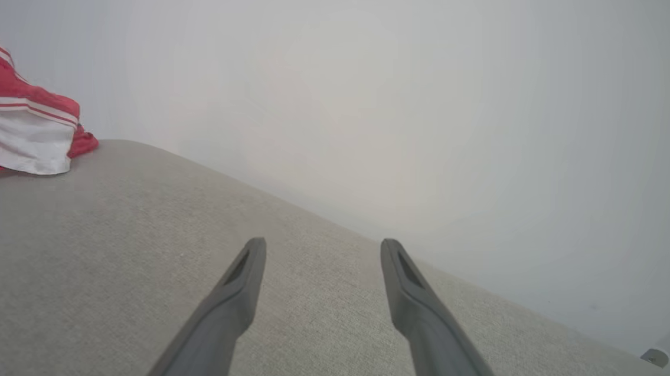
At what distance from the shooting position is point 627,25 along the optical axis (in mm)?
340

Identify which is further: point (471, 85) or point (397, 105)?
point (397, 105)

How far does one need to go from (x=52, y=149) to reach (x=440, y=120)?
544mm

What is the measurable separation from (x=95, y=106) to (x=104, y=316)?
938mm

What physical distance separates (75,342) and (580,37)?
1.879 ft

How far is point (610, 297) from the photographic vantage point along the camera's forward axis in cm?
41.3

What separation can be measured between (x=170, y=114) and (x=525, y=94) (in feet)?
2.412

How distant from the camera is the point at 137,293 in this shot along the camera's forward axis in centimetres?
20.8

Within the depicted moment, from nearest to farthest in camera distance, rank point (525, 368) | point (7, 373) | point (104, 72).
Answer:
point (7, 373) < point (525, 368) < point (104, 72)

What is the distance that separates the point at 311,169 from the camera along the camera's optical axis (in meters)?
0.579

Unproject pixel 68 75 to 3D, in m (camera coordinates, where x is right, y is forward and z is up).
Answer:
(-0.745, 0.783, 0.318)

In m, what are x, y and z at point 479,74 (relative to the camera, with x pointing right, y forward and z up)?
(0.197, 0.418, 0.154)

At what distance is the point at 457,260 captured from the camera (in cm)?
50.2

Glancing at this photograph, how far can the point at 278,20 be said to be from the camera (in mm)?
524

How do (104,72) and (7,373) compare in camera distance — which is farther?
(104,72)

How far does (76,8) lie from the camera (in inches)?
30.36

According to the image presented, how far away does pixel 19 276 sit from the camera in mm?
203

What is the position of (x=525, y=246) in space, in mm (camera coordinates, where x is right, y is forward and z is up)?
(294, 449, -90)

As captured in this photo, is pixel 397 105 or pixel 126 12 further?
pixel 126 12

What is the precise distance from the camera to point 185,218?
0.315 meters

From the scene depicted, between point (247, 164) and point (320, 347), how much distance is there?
1.706ft

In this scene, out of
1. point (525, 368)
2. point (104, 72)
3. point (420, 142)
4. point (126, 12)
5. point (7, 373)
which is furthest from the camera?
point (104, 72)

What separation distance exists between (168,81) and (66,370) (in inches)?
27.15
